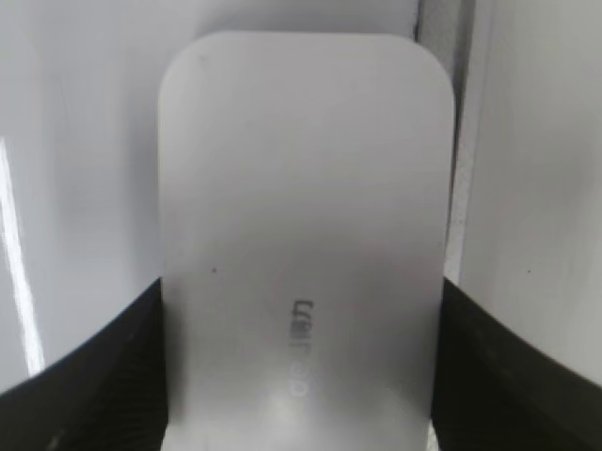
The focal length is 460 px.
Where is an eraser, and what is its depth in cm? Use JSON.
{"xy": [301, 207], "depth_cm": 9.3}
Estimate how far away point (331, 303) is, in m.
0.10
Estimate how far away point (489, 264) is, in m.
0.14
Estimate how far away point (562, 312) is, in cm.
14.7
